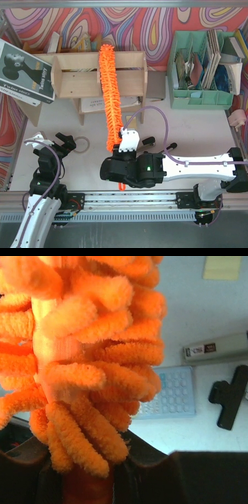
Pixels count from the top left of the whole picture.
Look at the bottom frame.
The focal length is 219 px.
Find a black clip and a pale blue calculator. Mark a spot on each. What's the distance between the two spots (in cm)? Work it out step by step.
Black clip: at (230, 396), depth ~ 32.5 cm
Pale blue calculator: at (170, 394), depth ~ 34.5 cm
Difference across the image ~ 8.4 cm
Depth difference = 34.5 - 32.5 = 2.0 cm
Straight-line distance = sqrt(difference across the image**2 + depth difference**2) = sqrt(8.4**2 + 2.0**2) = 8.6 cm
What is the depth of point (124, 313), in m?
0.06
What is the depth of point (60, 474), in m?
0.08
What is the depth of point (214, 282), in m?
0.36
